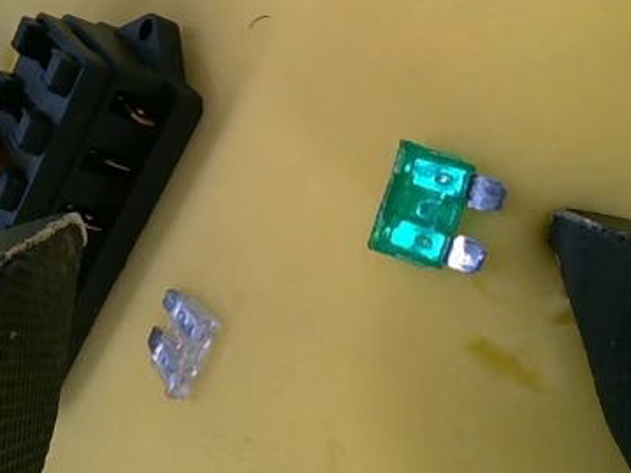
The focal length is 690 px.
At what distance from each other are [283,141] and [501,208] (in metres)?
0.047

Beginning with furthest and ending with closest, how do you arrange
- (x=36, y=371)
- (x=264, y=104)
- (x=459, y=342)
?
1. (x=264, y=104)
2. (x=459, y=342)
3. (x=36, y=371)

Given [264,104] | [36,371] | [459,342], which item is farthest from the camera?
[264,104]

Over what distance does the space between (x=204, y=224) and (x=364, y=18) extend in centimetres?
5.5

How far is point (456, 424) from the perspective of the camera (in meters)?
0.105

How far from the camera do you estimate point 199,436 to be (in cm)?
13.9

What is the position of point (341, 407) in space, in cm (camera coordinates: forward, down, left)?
(11.7, 2.8, -0.4)

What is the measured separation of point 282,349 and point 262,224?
2.5 cm

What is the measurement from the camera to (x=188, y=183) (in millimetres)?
154

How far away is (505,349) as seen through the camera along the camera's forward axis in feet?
0.334

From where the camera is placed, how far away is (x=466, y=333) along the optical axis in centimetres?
10.6

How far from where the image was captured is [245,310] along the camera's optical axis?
0.136 metres

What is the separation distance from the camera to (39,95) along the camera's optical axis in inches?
5.88

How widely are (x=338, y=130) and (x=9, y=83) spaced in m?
0.082

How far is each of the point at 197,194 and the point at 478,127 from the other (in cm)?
6.8

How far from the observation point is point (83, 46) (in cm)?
14.5

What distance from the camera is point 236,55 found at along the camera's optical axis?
148 millimetres

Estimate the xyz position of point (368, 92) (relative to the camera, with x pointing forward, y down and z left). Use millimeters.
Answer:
(121, -25, -9)

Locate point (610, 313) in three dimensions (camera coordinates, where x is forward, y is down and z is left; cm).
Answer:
(8.5, 0.9, -3.5)

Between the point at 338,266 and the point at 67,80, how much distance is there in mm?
70

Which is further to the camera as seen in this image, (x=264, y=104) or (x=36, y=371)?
(x=264, y=104)

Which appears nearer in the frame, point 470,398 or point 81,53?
point 470,398
